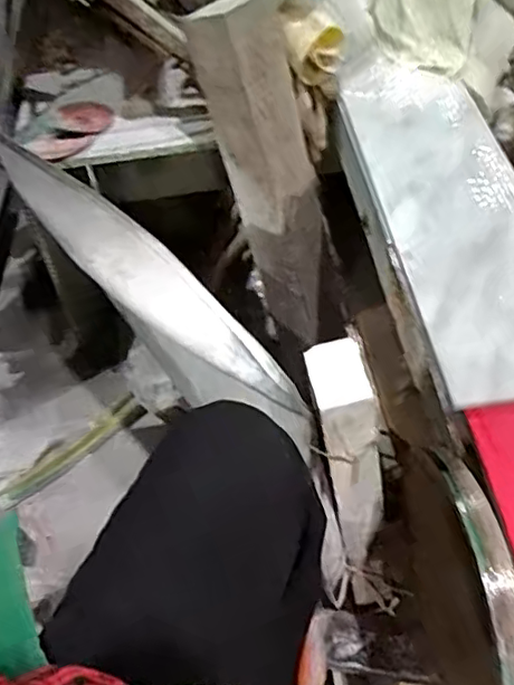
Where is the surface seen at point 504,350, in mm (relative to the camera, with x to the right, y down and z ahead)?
(213, 7, 528)

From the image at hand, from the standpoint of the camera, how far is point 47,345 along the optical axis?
1429 mm

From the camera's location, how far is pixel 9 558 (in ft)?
1.43

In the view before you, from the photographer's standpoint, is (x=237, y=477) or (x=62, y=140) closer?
(x=237, y=477)

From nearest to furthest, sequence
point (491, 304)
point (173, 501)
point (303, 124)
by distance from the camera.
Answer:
point (173, 501) < point (491, 304) < point (303, 124)

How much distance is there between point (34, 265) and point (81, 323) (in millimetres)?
264

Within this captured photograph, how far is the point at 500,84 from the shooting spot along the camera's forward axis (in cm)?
84.2

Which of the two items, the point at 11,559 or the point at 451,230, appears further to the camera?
the point at 451,230

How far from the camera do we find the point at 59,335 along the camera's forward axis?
141.3 centimetres

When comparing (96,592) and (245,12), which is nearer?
(96,592)

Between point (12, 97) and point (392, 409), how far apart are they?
2.208 feet

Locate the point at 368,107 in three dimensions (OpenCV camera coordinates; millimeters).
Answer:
(134, -280, 758)

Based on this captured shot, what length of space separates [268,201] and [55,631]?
56.1 cm

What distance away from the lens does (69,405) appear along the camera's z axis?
135.3cm

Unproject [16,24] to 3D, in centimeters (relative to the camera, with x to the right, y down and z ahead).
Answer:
(-31.7, -42.1, 87.3)

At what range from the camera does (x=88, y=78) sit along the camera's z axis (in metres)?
0.93

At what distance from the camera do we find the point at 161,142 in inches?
33.74

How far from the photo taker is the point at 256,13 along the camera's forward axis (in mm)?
718

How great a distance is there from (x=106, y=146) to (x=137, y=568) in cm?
57.9

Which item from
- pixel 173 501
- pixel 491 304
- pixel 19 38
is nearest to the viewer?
pixel 173 501

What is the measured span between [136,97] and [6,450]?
2.593 feet

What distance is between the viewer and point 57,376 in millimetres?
1456

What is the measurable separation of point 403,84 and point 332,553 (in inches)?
22.32
